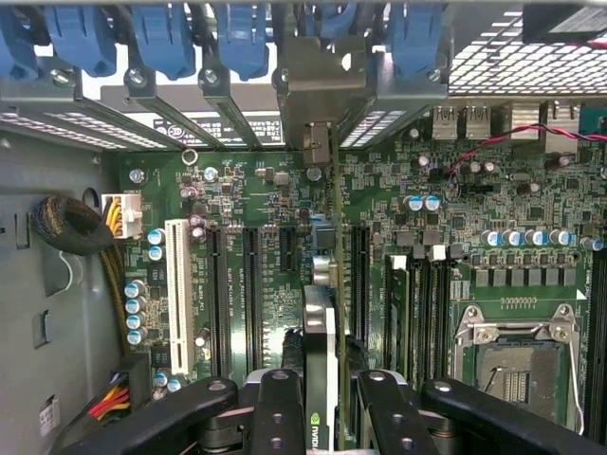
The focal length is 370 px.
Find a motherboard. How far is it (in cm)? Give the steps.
Position in the image: (467, 286)
Edge pixels: (126, 275), (591, 285)
Apparent size = √((591 − 126)² + (285 − 275)²) = 465 px
True size ≈ 27.4 cm
Distance from the camera = focal length × true size / apparent size = 370 × 27.4 / 465 = 21.8 cm
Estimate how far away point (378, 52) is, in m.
0.100
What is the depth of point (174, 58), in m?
0.090
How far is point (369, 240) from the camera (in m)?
0.213
